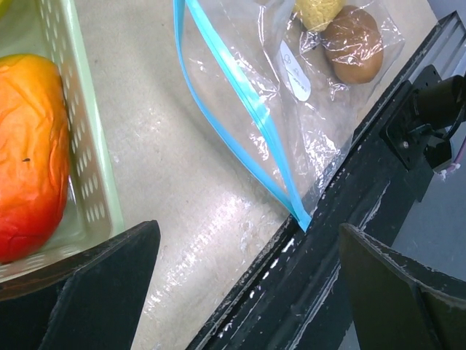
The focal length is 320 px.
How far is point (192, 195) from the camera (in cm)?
25.9
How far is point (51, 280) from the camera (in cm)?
7.8
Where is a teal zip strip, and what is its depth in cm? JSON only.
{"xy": [249, 98], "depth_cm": 22.6}
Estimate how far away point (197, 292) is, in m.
0.247
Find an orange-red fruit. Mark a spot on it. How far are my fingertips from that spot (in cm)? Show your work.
Where the fingertips would meet: pixel (247, 228), depth ≈ 14.8 cm
Orange-red fruit: pixel (9, 124), depth ≈ 15.6 cm
Ahead = object depth - fingertip depth = 15.6 - 14.8 = 0.8 cm
Right of the fingertips ≈ -12.0 cm
Down from the fingertips ≈ -5.0 cm
Straight-line distance = √(ahead² + right² + down²) = √(0.8² + (-12.0)² + (-5.0)²) = 13.0 cm
